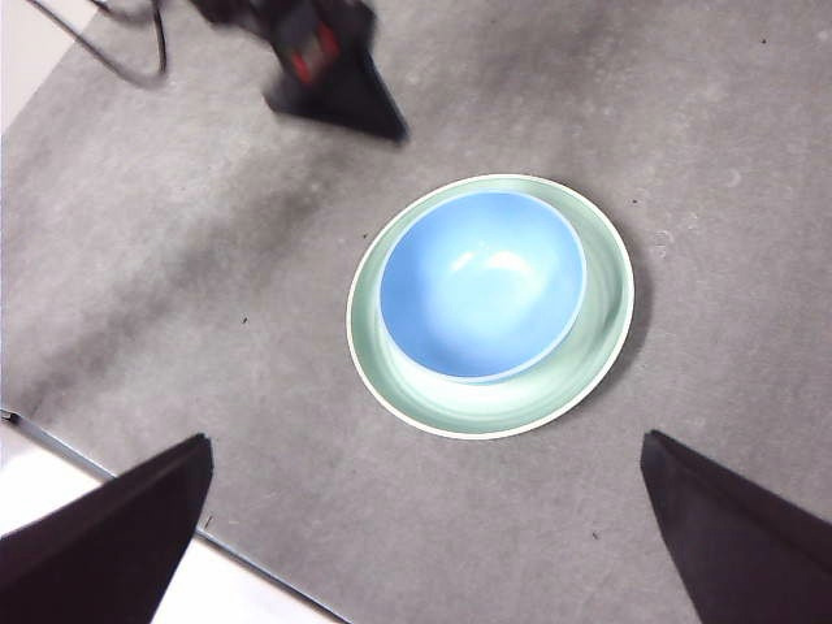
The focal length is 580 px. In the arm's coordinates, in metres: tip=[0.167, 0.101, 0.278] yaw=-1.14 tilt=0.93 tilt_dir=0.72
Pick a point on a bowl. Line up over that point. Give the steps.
Bowl: pixel (481, 285)
Where the gripper would land: (585, 571)
Gap right in the picture ≈ -0.049 m
Gap up in the picture ≈ 0.193 m
Picture right, in the arm's axes = (cos(yaw), sin(yaw)) = (cos(-1.14), sin(-1.14)) = (0.418, -0.909)
Picture up, in the arm's axes = (-sin(yaw), cos(yaw)) = (0.909, 0.418)
Move = gap right * picture right + gap up * picture up = -0.049 * (0.418, -0.909) + 0.193 * (0.909, 0.418) = (0.155, 0.125) m
Goal = tip + move = (0.167, 0.101) + (0.155, 0.125) = (0.322, 0.226) m
Length of the move = sqrt(0.155^2 + 0.125^2) = 0.199 m
Already lined up (within 0.02 m)? 0.199 >= 0.02, so no
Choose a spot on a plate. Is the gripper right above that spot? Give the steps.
Plate: pixel (605, 299)
Where the gripper would land: (585, 571)
Gap right in the picture ≈ 0.036 m
Gap up in the picture ≈ 0.166 m
Picture right, in the arm's axes = (cos(yaw), sin(yaw)) = (cos(-1.14), sin(-1.14)) = (0.418, -0.909)
Picture up, in the arm's axes = (-sin(yaw), cos(yaw)) = (0.909, 0.418)
Move = gap right * picture right + gap up * picture up = 0.036 * (0.418, -0.909) + 0.166 * (0.909, 0.418) = (0.166, 0.037) m
Goal = tip + move = (0.167, 0.101) + (0.166, 0.037) = (0.333, 0.138) m
Length of the move = sqrt(0.166^2 + 0.037^2) = 0.170 m
Lined up (within 0.02 m)? 0.170 >= 0.02, so no
